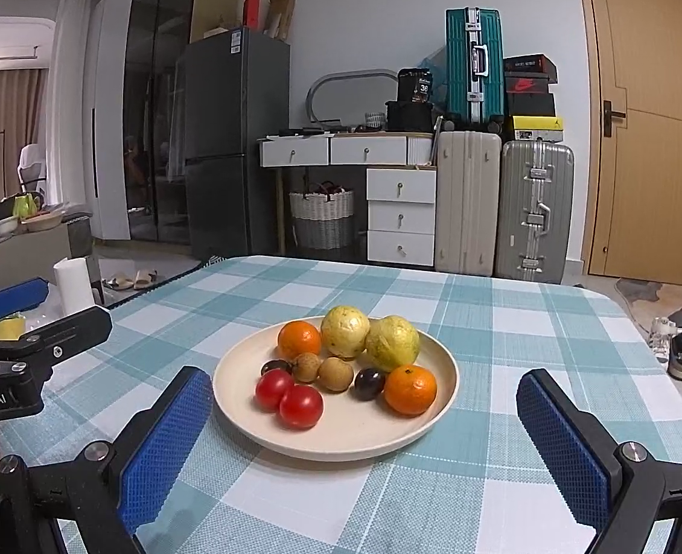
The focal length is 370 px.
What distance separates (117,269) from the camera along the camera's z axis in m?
2.174

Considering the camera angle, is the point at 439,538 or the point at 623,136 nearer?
the point at 439,538

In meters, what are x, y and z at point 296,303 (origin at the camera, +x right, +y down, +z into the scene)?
(-0.059, 0.036, 0.489)

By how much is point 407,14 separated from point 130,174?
7.585ft

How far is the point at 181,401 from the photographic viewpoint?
92mm

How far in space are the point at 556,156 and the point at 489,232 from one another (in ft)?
1.578

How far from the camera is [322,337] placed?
0.340m

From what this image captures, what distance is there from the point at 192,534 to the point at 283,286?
1.353ft

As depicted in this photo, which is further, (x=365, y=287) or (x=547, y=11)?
(x=547, y=11)

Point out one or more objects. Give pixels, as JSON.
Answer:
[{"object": "plate", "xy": [427, 416]}]

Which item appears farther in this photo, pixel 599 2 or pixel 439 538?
pixel 599 2

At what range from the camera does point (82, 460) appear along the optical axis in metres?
0.062

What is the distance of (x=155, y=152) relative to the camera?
2.360 meters

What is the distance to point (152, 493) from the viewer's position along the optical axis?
0.228 ft

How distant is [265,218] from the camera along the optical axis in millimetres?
2181

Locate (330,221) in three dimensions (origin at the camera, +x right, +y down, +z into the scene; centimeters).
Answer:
(-5.5, -28.5, 191.1)

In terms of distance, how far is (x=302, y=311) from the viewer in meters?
0.470

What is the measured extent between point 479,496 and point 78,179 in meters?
3.690
